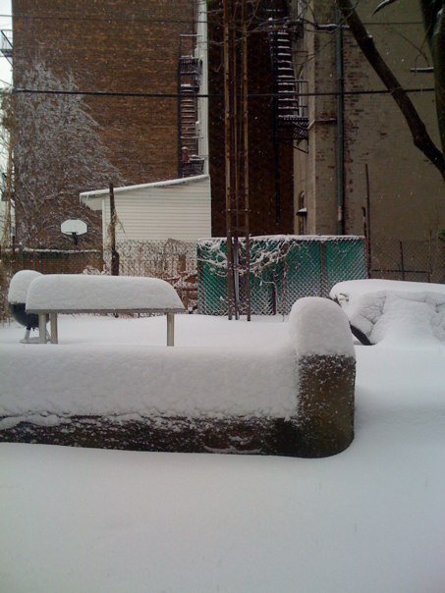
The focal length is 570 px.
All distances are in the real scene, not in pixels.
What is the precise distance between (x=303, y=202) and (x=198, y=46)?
8.30 metres

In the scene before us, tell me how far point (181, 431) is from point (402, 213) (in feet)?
44.7

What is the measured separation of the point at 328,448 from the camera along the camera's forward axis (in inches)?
128

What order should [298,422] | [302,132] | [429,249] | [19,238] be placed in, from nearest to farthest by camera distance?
[298,422] → [429,249] → [302,132] → [19,238]

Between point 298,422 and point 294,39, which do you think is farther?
point 294,39

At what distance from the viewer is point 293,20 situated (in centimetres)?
651

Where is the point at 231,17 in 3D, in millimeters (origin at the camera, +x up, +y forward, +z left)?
(5305, 10867, -168)

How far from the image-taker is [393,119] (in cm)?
1562

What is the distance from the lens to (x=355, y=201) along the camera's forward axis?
601 inches

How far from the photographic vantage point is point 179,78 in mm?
26078

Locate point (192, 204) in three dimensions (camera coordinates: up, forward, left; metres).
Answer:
(2.99, 18.61, 0.99)

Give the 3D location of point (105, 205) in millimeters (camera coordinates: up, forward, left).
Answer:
(2887, 18188, 3714)

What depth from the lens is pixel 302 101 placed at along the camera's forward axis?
17875 mm

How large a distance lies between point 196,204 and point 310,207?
4180 millimetres

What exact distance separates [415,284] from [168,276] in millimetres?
7094

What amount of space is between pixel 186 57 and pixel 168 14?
164 inches

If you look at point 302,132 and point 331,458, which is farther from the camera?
point 302,132

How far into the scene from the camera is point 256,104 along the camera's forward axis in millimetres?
20594

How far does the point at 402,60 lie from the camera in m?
15.4

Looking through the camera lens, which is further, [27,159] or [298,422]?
[27,159]

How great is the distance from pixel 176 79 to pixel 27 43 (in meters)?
7.21

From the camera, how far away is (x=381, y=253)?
50.5 feet

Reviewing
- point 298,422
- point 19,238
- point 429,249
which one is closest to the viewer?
point 298,422
